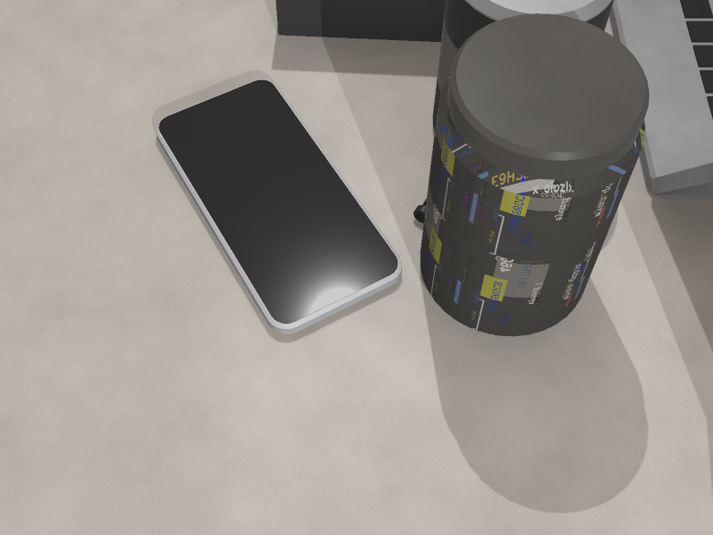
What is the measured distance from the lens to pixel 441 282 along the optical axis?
0.427m

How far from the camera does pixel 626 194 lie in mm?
487

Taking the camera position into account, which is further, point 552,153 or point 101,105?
point 101,105

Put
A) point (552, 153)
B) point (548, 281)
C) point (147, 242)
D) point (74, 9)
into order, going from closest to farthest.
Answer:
point (552, 153) → point (548, 281) → point (147, 242) → point (74, 9)

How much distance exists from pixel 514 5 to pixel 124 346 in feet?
0.754

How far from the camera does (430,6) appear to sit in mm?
522

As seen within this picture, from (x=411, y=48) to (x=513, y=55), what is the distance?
0.191 meters

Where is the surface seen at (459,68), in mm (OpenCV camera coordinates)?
(38, -74, 354)

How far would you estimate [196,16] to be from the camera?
0.554 metres

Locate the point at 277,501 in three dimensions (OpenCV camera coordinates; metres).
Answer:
(-0.033, 0.098, 0.398)

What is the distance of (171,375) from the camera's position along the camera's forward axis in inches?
16.89

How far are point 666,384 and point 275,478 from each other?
179mm

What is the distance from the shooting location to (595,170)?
1.125 feet

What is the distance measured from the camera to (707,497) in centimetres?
40.1

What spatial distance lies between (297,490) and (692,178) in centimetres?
22.0

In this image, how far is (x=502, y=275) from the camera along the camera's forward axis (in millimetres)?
393

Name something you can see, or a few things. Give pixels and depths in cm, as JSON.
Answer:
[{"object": "jar", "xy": [528, 169], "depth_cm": 34.0}]

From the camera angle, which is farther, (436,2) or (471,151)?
(436,2)
